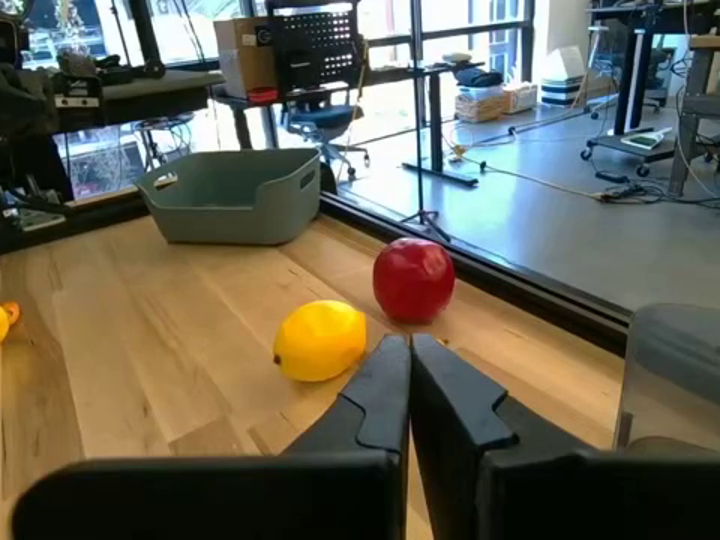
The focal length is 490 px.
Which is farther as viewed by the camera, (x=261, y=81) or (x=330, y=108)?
(x=330, y=108)

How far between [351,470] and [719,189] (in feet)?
11.904

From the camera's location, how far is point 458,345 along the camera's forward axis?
0.360 metres

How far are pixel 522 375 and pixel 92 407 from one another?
296mm

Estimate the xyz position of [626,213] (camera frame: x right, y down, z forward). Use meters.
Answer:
(1.514, -0.320, 2.712)

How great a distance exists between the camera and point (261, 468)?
0.035m

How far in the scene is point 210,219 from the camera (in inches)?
21.28

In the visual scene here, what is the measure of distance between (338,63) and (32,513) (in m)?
2.675

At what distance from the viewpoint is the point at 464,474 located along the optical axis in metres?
0.066

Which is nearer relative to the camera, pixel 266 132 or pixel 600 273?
pixel 600 273

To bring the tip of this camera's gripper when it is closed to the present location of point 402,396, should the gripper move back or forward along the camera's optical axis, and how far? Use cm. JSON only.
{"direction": "back", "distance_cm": 3.5}

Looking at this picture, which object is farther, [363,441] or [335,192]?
[335,192]

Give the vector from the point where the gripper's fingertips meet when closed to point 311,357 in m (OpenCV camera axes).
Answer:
(-0.044, 0.038, 0.206)

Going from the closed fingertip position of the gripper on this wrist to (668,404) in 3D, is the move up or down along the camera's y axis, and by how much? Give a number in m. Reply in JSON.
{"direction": "down", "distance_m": 0.054}

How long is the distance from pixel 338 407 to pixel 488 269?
378mm

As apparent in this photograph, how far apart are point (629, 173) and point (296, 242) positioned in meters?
3.328

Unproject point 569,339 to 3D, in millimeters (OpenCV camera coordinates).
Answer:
(154, 51, 353)

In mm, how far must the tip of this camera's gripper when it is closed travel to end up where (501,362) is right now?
249

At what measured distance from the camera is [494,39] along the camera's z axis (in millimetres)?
4631

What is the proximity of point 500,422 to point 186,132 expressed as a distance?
11.608ft

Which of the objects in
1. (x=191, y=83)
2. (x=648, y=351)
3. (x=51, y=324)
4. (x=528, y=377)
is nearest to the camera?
(x=648, y=351)

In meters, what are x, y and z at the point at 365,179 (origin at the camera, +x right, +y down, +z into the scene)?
(0.042, -0.694, 3.717)

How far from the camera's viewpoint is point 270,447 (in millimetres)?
289

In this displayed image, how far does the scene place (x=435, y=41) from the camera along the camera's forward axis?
176.19 inches

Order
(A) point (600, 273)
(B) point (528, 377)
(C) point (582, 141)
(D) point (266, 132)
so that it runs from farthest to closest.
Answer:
1. (C) point (582, 141)
2. (D) point (266, 132)
3. (A) point (600, 273)
4. (B) point (528, 377)

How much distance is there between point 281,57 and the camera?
234.2cm

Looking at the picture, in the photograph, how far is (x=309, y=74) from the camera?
2433 millimetres
